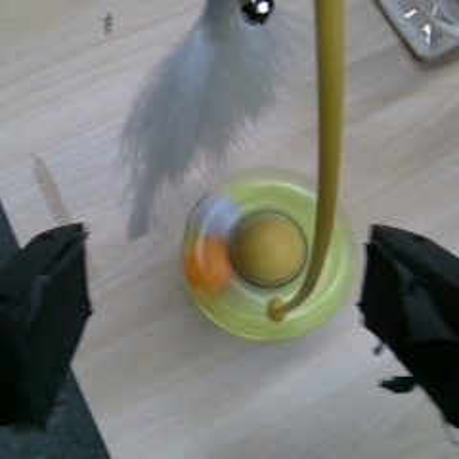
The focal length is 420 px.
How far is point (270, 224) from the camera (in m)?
0.199
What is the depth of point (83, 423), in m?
0.843
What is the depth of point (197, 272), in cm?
20.3
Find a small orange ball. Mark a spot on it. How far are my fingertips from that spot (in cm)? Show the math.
Where the fingertips would meet: pixel (226, 257), depth ~ 11.4 cm
Small orange ball: pixel (207, 259), depth ~ 20.2 cm
Ahead = object depth - fingertip depth = 20.2 - 11.4 = 8.8 cm
Right of the fingertips ~ -0.2 cm
Down from the fingertips ~ 0.7 cm
Distance = sqrt(ahead**2 + right**2 + down**2) = sqrt(8.8**2 + (-0.2)**2 + 0.7**2) = 8.8 cm
